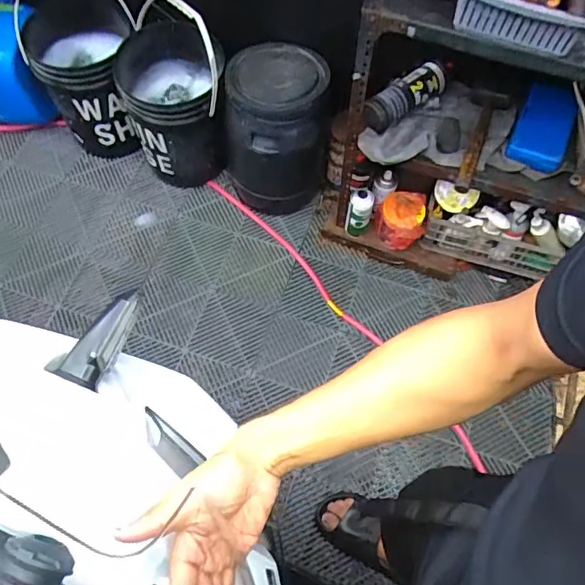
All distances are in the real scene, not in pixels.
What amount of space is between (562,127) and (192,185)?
1.05 m

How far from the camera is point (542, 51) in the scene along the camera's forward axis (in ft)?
2.70

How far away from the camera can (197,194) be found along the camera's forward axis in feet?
5.33

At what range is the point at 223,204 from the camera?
1.58 metres

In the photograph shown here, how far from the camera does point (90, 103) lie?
1.45m

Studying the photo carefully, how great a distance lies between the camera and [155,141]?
142.7 cm

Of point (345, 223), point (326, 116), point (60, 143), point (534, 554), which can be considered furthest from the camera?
point (60, 143)

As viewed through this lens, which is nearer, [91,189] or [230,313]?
[230,313]

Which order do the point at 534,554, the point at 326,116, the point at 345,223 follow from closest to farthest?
the point at 534,554
the point at 326,116
the point at 345,223

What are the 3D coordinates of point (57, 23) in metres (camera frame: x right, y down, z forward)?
(-0.726, -0.832, 1.592)

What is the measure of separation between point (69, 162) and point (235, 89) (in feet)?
2.33

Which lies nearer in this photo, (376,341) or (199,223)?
(376,341)

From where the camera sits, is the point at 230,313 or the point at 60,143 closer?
the point at 230,313

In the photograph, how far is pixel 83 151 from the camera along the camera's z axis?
1665 mm

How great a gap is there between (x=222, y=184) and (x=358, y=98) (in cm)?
67.1

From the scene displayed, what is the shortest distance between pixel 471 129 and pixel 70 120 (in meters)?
1.14

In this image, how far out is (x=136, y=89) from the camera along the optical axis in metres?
1.58

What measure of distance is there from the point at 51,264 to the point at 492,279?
4.231 ft

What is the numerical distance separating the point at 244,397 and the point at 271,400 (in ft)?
0.23

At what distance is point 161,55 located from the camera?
150.6 cm

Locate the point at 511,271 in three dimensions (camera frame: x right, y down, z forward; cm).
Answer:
(60.7, -5.7, 142.7)

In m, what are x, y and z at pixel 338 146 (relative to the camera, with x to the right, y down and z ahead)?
(0.129, -0.413, 1.458)

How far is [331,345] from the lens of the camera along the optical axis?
1.43 m
